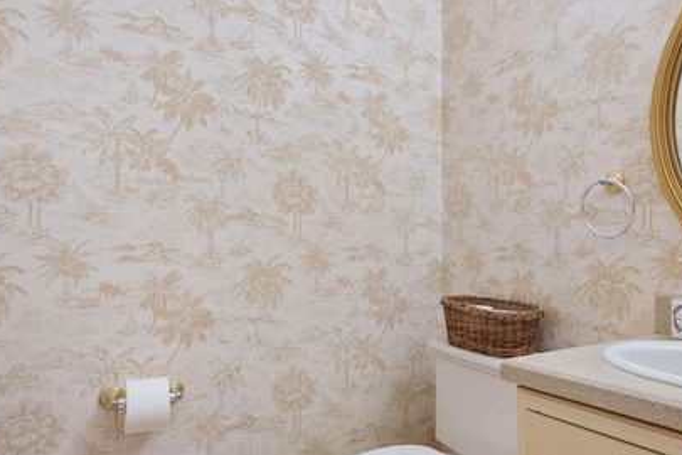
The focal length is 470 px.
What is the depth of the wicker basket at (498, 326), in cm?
137.0
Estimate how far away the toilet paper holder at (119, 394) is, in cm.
126.9
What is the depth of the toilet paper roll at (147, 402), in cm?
125.5
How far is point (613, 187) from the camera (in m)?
1.286
